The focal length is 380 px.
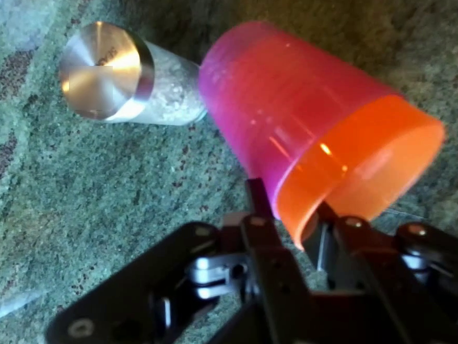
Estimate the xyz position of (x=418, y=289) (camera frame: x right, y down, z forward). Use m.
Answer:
(0.044, 0.027, 0.092)

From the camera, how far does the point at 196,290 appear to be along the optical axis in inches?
4.76

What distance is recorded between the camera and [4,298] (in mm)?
321

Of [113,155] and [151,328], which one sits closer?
[151,328]

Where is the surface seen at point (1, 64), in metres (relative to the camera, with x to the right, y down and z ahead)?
(-0.185, -0.087, 0.301)

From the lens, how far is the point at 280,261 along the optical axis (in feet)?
0.33

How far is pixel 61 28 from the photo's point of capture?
28.1 cm

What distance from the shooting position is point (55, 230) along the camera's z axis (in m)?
0.30

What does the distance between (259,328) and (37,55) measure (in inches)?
11.30

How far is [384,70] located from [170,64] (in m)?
0.12

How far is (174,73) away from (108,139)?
117 millimetres

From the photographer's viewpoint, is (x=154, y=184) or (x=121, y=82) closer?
(x=121, y=82)

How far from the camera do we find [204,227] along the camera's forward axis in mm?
125

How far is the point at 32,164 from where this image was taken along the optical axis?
0.984ft

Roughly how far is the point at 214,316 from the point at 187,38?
0.617ft

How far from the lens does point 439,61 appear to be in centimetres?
20.9

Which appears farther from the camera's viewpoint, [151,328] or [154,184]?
[154,184]
